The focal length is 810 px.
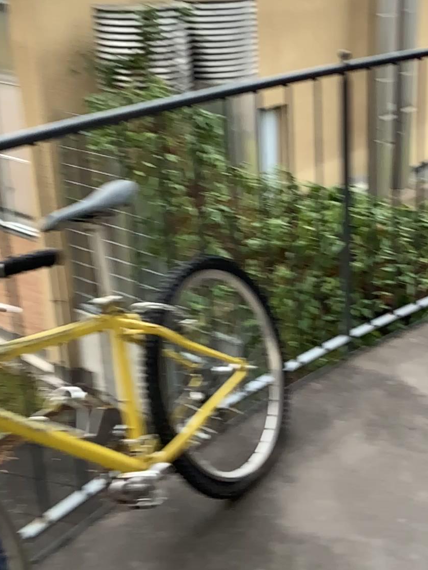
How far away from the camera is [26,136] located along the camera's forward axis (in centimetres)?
179

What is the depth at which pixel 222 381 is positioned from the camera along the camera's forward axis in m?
2.20

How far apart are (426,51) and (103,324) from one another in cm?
166

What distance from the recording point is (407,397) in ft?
8.52

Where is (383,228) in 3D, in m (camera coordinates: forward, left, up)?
(2.91, -0.61, 0.20)

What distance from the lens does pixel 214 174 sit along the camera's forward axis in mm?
2314

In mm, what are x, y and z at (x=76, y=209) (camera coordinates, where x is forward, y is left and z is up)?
(1875, 316, 175)

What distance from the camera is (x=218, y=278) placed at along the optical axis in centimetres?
233

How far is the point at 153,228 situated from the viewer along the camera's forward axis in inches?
83.5

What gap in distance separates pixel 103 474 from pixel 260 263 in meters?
0.96

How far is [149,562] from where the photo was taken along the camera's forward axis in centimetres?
199

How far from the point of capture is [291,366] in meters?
2.66

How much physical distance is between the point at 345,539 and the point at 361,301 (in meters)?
1.08

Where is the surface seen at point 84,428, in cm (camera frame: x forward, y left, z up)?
(201, 31, -34)

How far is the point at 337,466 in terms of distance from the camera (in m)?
2.30
